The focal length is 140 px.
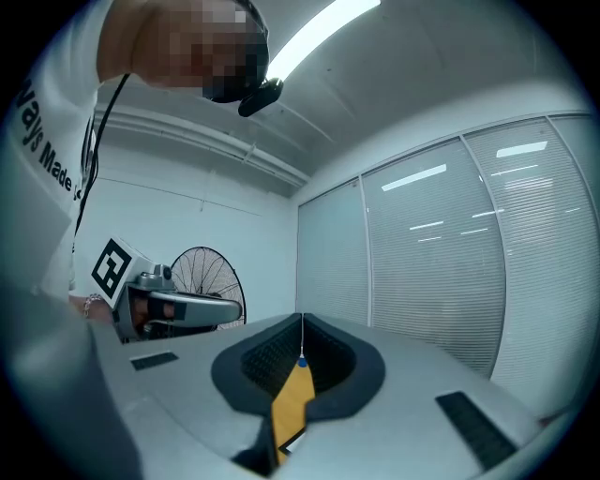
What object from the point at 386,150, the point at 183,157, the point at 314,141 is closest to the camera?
the point at 386,150

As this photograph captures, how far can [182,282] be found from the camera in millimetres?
763

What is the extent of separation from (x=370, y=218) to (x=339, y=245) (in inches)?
17.50

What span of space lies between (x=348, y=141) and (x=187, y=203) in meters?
2.308

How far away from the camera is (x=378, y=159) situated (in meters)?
1.332

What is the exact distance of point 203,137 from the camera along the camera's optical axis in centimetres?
126.2

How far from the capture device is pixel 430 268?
0.855 metres

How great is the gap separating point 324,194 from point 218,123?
208.4cm

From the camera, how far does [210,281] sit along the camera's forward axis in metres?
0.874

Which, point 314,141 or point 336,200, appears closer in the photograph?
point 336,200

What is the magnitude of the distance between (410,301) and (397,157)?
1.354 meters

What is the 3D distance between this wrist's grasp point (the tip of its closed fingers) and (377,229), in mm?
1381

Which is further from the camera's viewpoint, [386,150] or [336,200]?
[336,200]

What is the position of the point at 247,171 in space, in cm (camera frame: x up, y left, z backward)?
(115.6, 89.7, -209.6)

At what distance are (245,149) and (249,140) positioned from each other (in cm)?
72.0

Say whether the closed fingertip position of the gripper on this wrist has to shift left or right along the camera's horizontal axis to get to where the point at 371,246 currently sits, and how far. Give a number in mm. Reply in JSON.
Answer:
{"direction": "right", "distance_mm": 680}

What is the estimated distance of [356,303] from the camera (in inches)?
50.65

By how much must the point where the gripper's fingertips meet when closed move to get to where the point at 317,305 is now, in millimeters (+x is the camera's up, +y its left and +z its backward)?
(-726, -197, -1541)

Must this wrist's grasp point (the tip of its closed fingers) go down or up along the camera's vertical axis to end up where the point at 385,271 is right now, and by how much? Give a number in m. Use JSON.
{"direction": "down", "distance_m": 0.211}

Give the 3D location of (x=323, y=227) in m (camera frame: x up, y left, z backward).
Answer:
(0.185, -0.285, -1.809)

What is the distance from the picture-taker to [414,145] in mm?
1019

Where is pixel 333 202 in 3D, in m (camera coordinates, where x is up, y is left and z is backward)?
(0.509, -0.403, -1.759)

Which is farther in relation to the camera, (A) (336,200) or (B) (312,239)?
(B) (312,239)

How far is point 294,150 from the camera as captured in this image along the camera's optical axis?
2.463m

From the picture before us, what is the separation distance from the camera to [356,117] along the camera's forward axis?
1.617m

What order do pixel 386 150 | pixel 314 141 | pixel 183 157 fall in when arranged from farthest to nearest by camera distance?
pixel 314 141 > pixel 183 157 > pixel 386 150

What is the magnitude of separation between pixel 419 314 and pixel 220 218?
7.725ft
